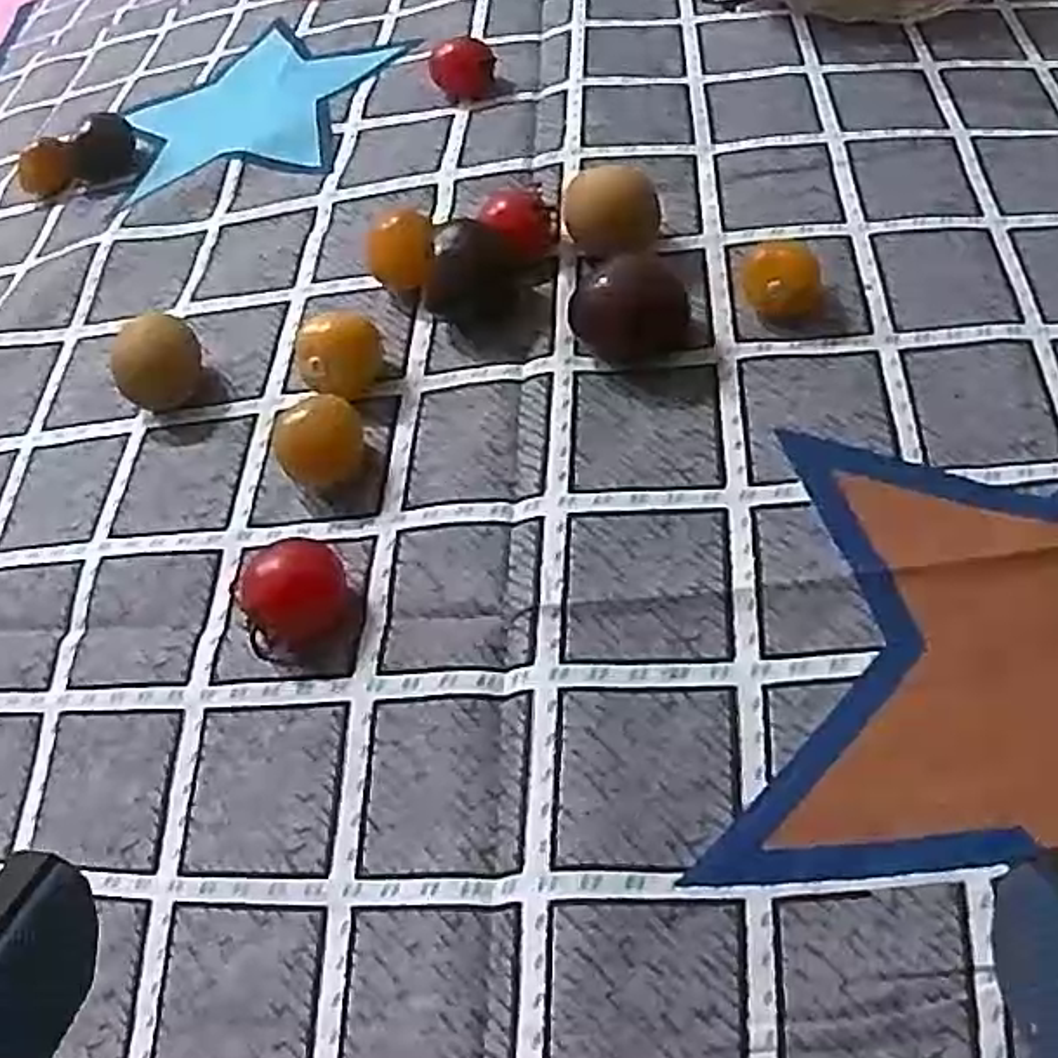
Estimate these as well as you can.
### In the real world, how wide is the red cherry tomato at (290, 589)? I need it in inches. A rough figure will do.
I'd estimate 1 inch.

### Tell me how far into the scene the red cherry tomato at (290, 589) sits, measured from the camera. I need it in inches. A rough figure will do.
Somewhere near 9 inches.

